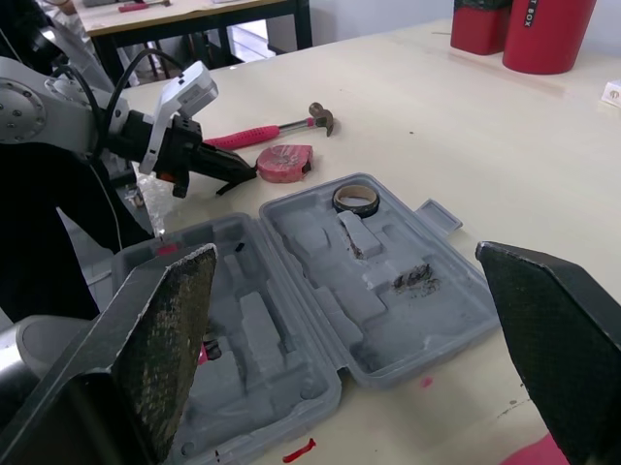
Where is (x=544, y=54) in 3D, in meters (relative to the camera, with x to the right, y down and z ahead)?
(0.345, -0.256, 0.544)

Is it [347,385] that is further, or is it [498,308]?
[347,385]

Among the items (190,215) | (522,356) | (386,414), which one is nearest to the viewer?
(522,356)

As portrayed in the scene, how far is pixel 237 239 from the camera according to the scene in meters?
0.334

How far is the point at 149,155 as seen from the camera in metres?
0.349

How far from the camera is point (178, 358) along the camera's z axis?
0.073 metres

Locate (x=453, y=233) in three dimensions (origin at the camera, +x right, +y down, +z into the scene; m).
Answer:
(0.121, 0.004, 0.315)

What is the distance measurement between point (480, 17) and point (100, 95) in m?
0.603

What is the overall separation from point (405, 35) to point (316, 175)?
1.877ft

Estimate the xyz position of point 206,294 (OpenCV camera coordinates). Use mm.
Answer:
(-26, 16, 92)

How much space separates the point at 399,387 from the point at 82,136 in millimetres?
329

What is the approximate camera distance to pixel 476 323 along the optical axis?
0.251 metres

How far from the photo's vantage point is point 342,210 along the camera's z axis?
0.345 meters

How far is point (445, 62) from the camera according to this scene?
658 mm

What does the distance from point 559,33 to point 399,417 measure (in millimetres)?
578

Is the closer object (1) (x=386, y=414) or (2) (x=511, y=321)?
(2) (x=511, y=321)

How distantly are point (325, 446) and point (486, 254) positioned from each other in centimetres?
16.6

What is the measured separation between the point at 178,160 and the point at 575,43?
22.52 inches

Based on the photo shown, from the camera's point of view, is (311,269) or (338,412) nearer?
(338,412)

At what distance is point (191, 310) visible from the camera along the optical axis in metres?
0.082

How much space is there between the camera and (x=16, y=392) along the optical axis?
321 mm

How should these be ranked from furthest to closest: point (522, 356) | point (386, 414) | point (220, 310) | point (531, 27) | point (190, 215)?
point (531, 27) > point (190, 215) > point (220, 310) > point (386, 414) > point (522, 356)

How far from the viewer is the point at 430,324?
0.836 feet
